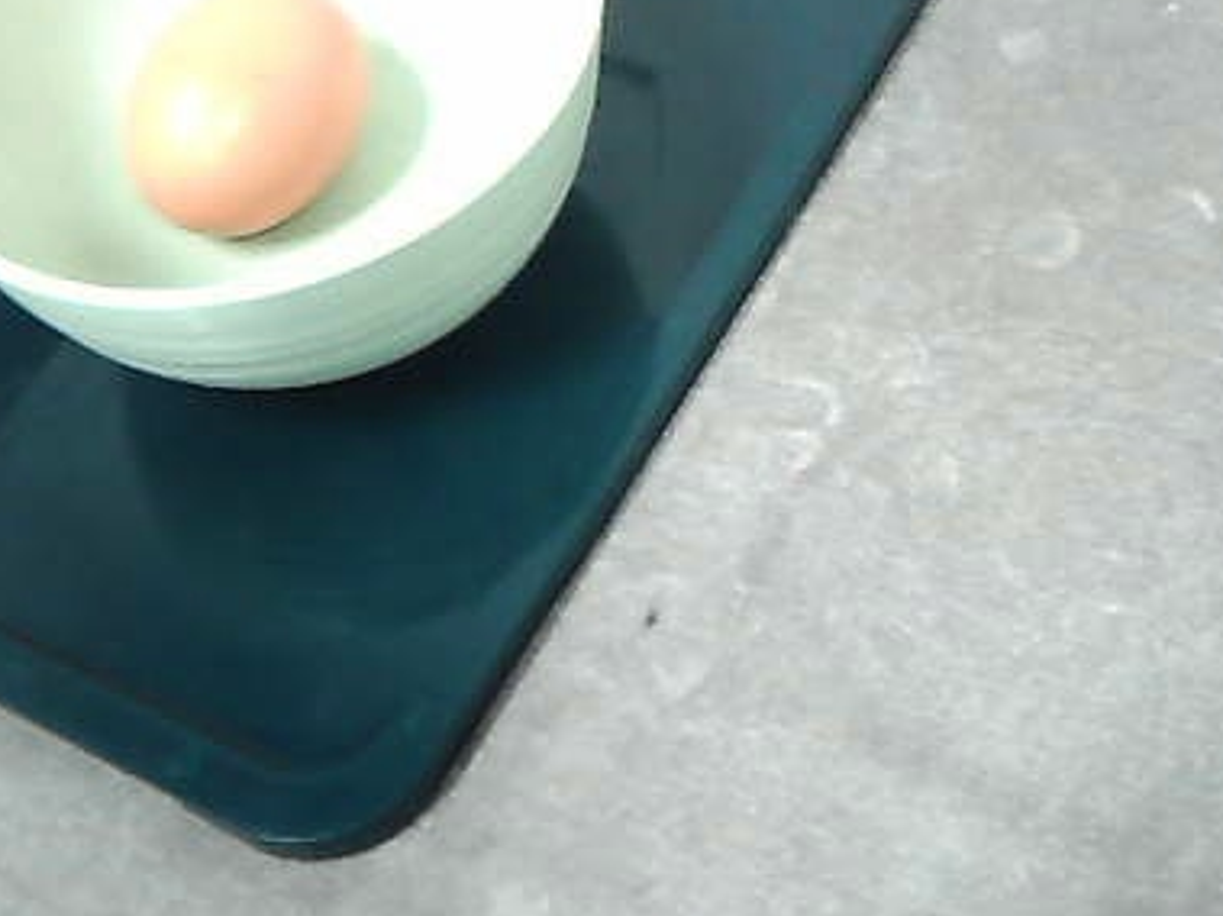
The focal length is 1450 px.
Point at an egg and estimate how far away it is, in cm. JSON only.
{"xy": [253, 91], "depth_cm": 29.3}
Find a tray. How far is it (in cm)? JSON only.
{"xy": [266, 601], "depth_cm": 28.1}
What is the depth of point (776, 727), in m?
0.261
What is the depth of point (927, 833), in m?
0.249
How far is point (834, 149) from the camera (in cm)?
31.8
